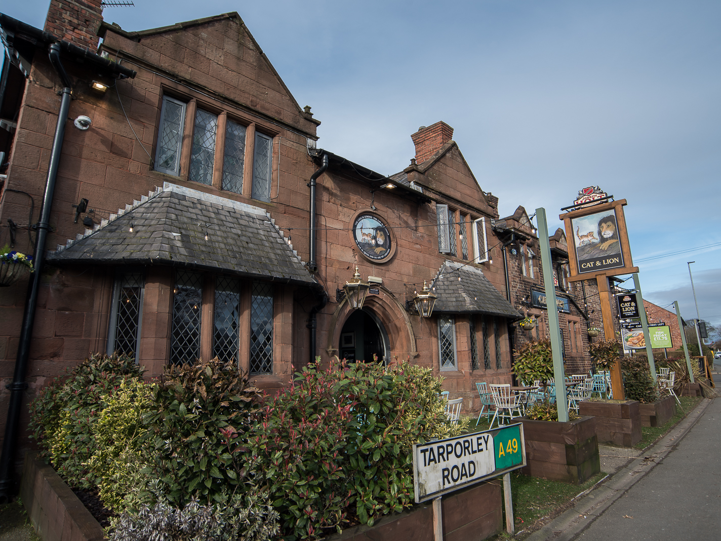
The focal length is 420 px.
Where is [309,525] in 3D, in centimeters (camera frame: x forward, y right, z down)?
(318, -38, 193)

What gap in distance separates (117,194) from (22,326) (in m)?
2.50

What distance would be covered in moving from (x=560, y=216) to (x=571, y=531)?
29.6 feet

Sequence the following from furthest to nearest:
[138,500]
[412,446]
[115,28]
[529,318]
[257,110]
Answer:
[529,318], [257,110], [115,28], [412,446], [138,500]

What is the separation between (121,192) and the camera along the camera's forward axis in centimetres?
730

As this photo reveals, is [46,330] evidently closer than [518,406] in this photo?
Yes

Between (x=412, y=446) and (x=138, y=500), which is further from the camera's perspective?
(x=412, y=446)

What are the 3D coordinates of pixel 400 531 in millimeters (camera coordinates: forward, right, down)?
(3563, 342, 2226)

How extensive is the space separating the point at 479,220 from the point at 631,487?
990 centimetres

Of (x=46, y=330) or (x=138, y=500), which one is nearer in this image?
(x=138, y=500)

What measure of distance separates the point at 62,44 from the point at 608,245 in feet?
40.4

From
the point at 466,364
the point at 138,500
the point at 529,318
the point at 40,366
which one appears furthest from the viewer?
the point at 529,318

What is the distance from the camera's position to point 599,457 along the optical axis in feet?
24.2

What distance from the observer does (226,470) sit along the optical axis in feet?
10.7

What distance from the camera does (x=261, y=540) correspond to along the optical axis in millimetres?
2958

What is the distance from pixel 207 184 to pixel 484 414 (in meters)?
9.20

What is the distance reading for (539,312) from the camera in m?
17.6

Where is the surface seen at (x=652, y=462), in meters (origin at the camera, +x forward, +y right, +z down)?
(7.54, 5.34, 3.50)

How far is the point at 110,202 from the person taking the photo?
281 inches

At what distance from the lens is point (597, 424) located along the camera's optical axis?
359 inches

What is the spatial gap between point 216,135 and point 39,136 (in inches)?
122

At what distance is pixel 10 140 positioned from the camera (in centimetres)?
945

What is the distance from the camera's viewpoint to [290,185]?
9733 mm
